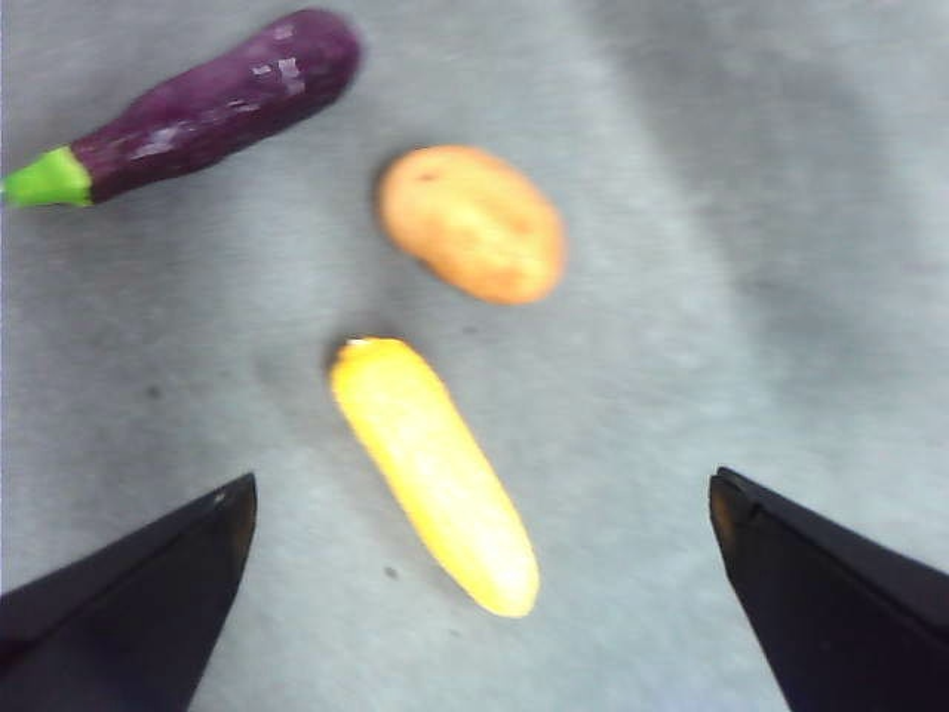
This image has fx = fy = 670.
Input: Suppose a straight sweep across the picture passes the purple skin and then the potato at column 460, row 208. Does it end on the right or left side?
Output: Right
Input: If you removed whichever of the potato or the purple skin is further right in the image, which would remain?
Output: The purple skin
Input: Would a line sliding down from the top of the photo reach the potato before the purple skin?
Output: No
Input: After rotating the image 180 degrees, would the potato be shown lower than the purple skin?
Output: No
